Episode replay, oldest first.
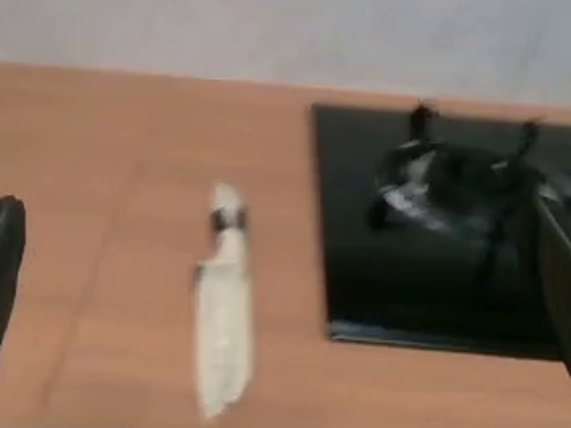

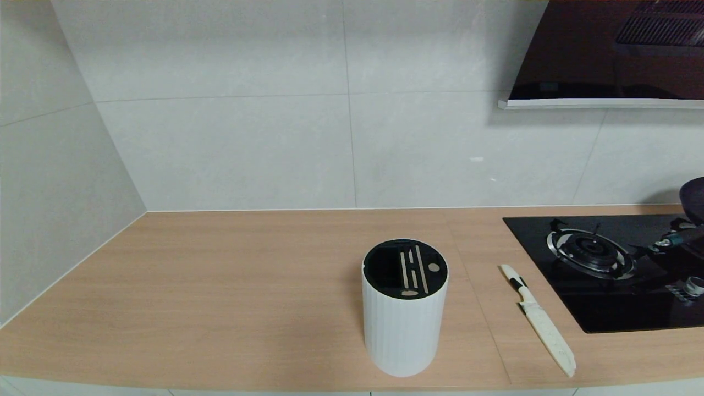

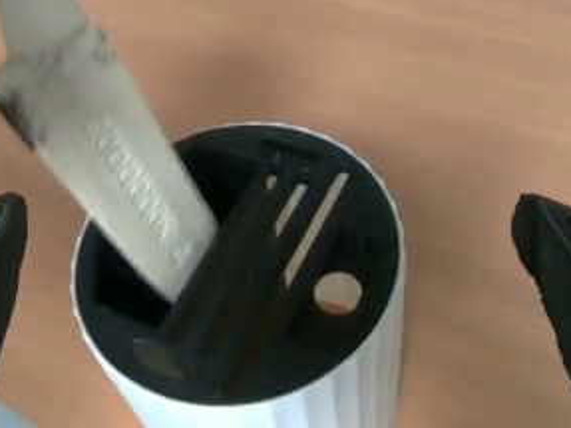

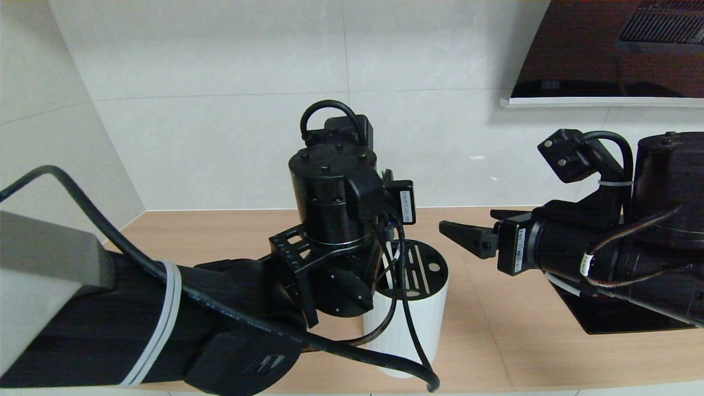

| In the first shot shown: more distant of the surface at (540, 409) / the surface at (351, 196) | surface at (351, 196) |
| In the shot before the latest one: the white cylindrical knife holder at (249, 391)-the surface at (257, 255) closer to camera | white cylindrical knife holder at (249, 391) |
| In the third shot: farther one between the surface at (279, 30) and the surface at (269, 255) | surface at (279, 30) |
